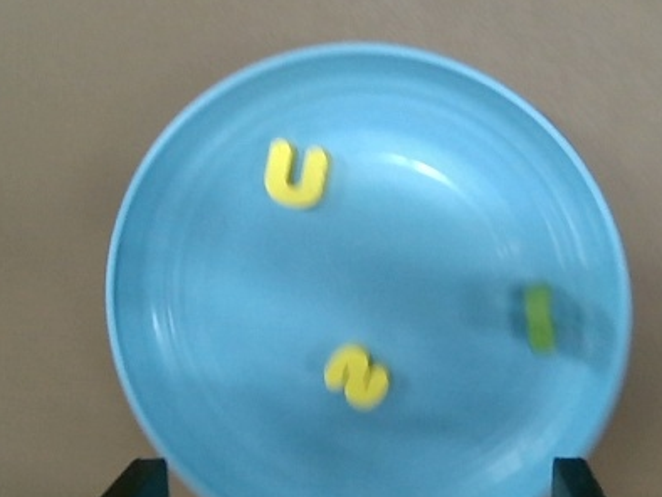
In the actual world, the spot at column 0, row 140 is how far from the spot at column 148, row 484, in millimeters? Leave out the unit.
202

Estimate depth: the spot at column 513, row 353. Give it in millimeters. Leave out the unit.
255

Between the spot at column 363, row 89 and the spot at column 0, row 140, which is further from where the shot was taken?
spot at column 0, row 140

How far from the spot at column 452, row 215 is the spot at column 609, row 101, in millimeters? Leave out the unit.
75

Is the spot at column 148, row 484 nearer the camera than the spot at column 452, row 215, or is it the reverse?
spot at column 148, row 484

